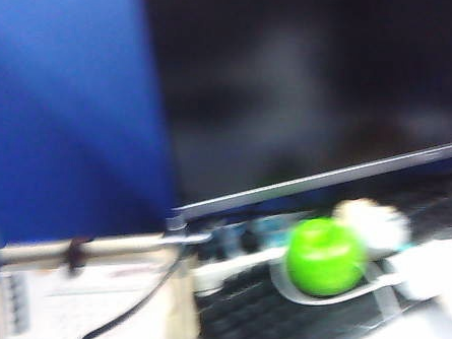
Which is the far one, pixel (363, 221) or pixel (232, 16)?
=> pixel (363, 221)
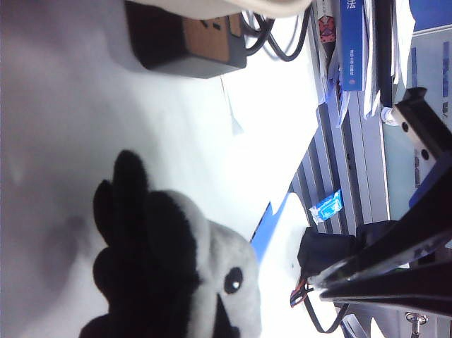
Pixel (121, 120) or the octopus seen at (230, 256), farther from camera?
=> pixel (121, 120)
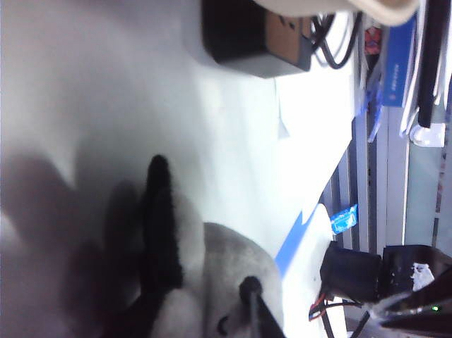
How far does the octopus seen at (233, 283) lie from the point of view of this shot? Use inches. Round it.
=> roughly 4 inches
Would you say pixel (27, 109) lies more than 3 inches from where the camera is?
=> yes
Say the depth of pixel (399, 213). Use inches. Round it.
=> roughly 36 inches
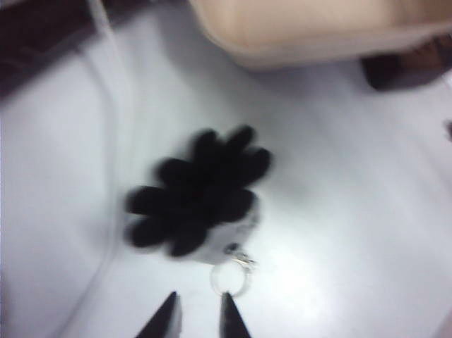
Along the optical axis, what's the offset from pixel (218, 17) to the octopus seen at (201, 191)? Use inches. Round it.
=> roughly -3 inches
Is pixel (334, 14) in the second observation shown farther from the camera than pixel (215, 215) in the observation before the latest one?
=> yes
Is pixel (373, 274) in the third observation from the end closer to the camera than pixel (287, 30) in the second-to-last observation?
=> yes
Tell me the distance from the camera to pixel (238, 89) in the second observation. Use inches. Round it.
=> roughly 11 inches
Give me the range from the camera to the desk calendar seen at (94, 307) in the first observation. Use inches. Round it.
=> roughly 17 inches
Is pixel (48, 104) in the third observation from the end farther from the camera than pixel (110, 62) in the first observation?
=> no
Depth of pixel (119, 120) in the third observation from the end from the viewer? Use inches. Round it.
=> roughly 7 inches
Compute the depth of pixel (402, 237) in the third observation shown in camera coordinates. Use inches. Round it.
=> roughly 37 inches
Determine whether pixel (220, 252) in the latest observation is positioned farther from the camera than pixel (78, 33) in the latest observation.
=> no
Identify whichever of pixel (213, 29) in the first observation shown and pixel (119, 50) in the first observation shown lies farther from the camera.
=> pixel (119, 50) in the first observation shown
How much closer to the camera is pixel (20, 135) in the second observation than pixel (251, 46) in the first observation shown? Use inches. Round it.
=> 13 inches
